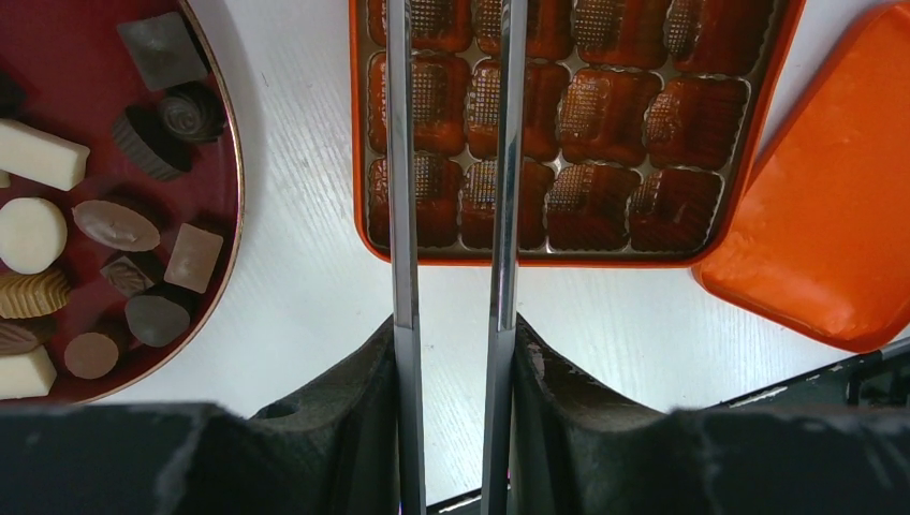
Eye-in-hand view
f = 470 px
Input: Tell me if the chocolate at (152, 149) is wider than 0.8 cm.
Output: Yes.
